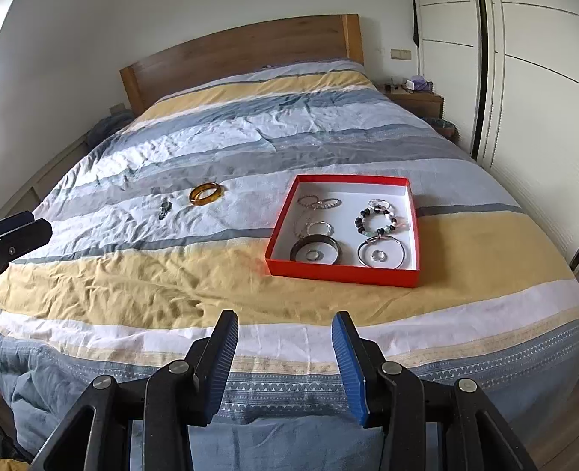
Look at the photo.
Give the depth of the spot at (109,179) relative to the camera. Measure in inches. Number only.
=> 31.8
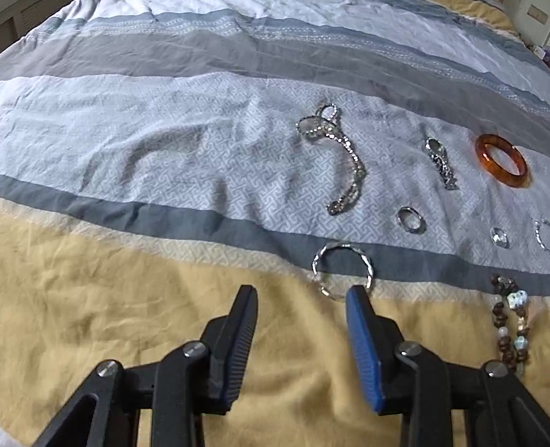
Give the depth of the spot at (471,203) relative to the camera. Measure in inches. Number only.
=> 8.7
